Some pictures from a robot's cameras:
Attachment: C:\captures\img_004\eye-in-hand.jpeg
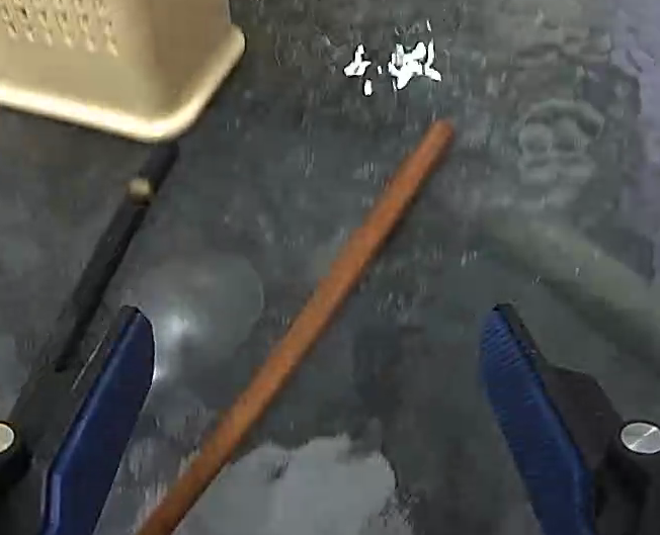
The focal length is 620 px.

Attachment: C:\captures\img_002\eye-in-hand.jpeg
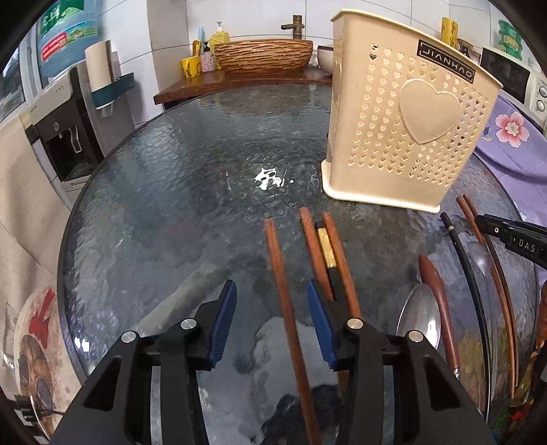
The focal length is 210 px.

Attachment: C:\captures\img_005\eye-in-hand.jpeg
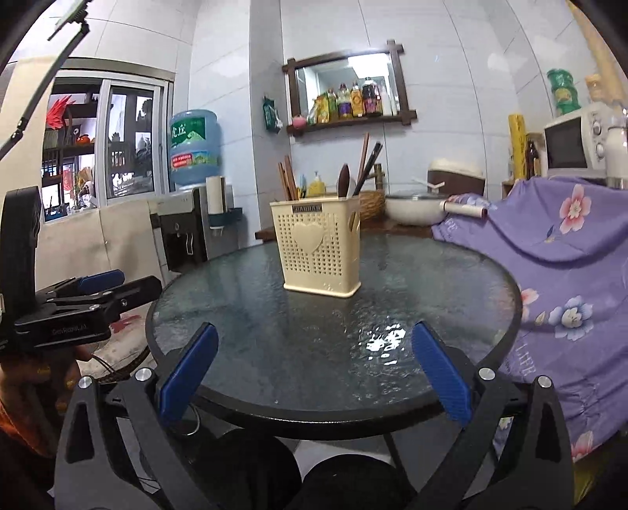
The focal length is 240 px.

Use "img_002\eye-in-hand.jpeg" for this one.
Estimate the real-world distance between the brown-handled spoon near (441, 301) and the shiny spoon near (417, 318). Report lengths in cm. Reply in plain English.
It's about 3.3 cm.
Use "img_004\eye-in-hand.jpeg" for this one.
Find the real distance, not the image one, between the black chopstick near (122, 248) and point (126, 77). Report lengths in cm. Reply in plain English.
About 5.4 cm.
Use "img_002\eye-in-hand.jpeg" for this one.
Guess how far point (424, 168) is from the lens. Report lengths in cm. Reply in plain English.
It's roughly 13.8 cm from the lens.
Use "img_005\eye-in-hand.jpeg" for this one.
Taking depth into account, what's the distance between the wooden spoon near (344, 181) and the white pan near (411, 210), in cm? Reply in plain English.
62.8 cm or so.
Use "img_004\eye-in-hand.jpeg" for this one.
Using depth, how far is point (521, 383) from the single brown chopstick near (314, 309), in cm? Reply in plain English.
Looks like 7.5 cm.
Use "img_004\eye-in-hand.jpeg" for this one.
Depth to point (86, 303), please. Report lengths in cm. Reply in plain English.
It's about 16.4 cm away.
